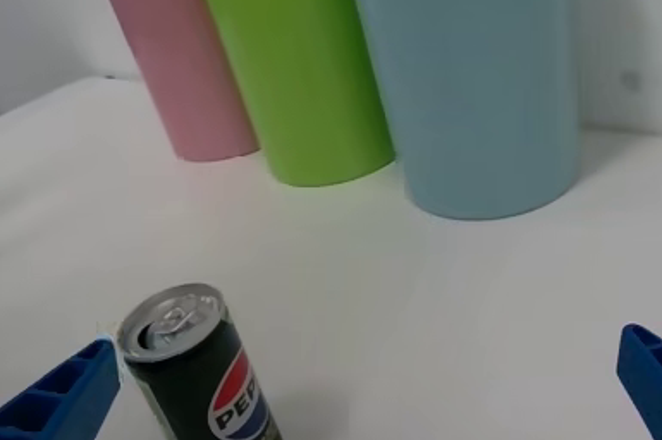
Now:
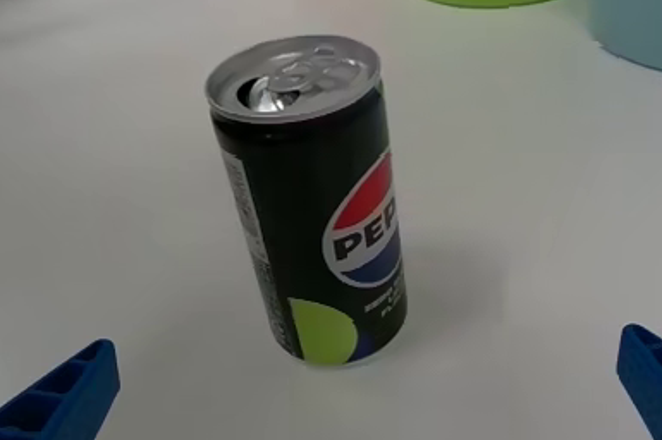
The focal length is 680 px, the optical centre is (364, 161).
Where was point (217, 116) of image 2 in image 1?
[128, 359]
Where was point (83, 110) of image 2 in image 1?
[21, 336]
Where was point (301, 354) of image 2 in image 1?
out of view
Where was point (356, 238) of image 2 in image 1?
[230, 412]
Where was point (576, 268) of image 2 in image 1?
[394, 392]
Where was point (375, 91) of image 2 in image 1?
[222, 321]
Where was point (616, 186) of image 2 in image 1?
[421, 322]
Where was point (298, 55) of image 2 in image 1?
[173, 302]
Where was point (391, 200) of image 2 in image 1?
[250, 380]
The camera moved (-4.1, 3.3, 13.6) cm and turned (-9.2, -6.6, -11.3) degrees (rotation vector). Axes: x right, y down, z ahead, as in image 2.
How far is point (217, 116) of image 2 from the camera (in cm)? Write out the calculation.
In image 1: (128, 359)
Lens distortion: small
Corrected for the turn = (128, 359) rotated by (9.2, 6.6, 11.3) degrees = (196, 202)
Disparity in y = 202 - 116 = 86 px
Pixels from centre = 202 - 161 = 41 px
Depth = (focal length * move down - pixels from centre * move ahead) / disparity = (680 * 3.3 - 41 * 13.6) / 86 = (2244 - 557.6) / 86 = 1686.4 / 86 = 19.6 cm
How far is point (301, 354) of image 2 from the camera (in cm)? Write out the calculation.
In image 1: out of view, so can't triangulate
Estimated depth: about 23.8 cm
